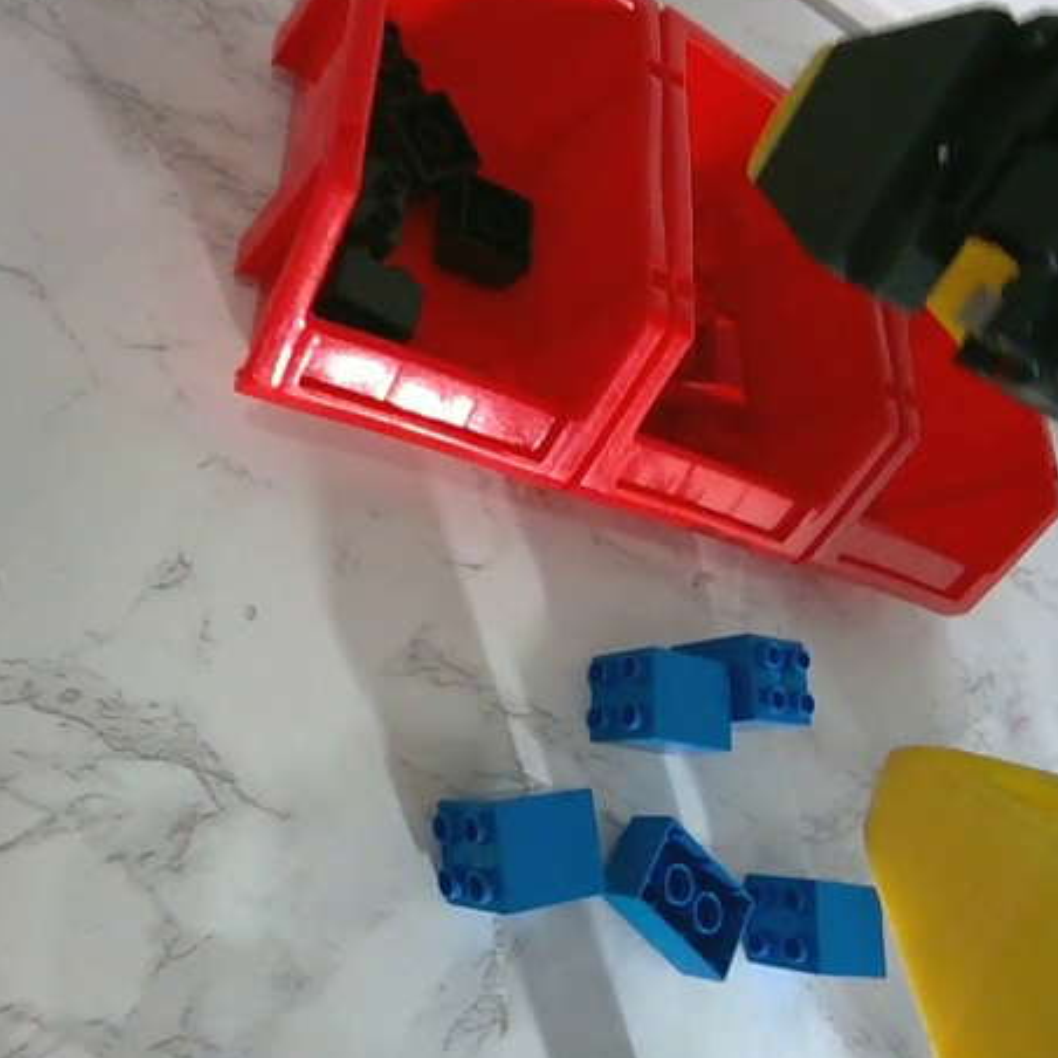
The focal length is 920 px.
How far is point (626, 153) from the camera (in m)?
0.318
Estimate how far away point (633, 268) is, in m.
0.298
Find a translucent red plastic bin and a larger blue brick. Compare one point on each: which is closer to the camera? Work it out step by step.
Translucent red plastic bin: at (665, 260), depth ≈ 29.7 cm
Larger blue brick: at (513, 853), depth ≈ 26.6 cm
Depths: 26.6 < 29.7
Closer: larger blue brick
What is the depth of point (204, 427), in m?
0.286
